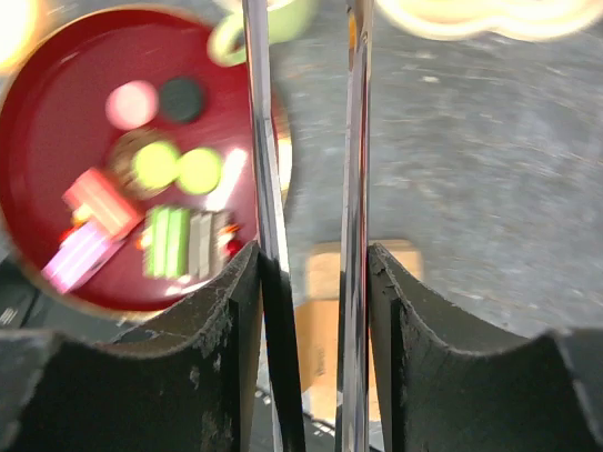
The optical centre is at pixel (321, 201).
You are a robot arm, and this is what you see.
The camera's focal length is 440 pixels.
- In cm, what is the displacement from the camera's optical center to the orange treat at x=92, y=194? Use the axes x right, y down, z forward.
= -22.0, -0.6, 41.6
